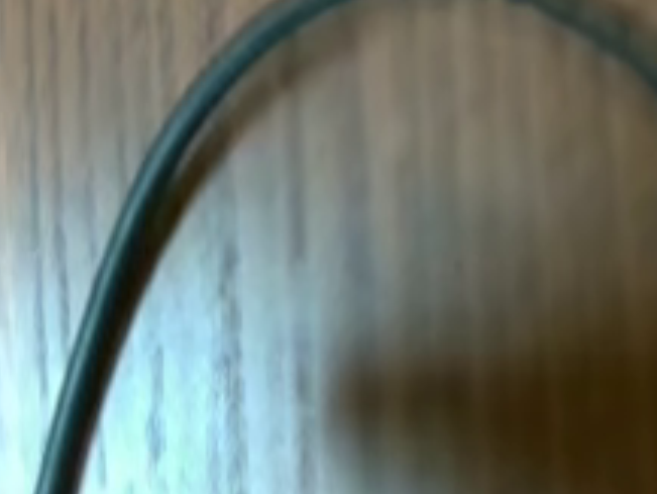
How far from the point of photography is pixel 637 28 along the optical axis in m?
0.115

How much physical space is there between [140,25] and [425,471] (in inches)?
2.83

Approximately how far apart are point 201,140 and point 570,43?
0.051 meters

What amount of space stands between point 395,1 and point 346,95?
0.045ft

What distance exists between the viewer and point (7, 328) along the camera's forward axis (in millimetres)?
150

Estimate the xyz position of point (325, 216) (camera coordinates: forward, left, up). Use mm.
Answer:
(131, 0, 4)

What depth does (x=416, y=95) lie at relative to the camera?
125 millimetres

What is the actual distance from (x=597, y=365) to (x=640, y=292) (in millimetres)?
10

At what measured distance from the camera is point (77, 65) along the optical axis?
0.143 meters

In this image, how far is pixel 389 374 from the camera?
5.06 inches

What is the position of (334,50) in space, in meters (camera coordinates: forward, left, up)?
(0.129, -0.001, 0.026)

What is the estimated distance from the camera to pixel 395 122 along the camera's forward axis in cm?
12.7

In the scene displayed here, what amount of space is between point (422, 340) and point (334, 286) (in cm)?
1.4

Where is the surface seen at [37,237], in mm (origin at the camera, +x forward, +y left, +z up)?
(147, 41, 1)

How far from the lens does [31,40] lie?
0.146 m

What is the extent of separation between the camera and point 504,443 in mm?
123

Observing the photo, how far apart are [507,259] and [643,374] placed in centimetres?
2.2

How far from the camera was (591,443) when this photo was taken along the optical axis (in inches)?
4.70
